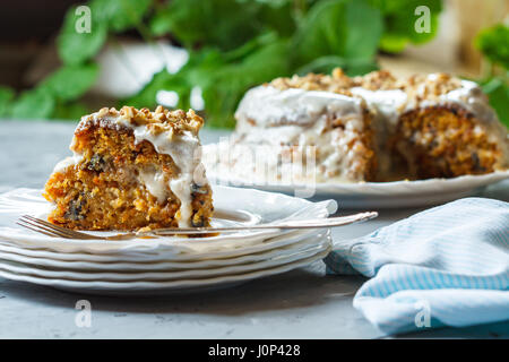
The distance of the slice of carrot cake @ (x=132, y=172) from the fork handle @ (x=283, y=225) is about 10.7 centimetres.
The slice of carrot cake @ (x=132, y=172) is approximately 8.4 centimetres in width.
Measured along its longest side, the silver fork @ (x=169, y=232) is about 17.5 centimetres.
